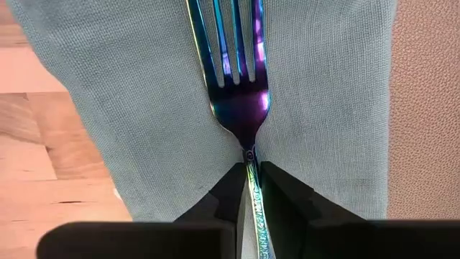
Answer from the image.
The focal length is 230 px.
How far apart are the jaw tips and the fork at column 241, row 80, in mm?
44 mm
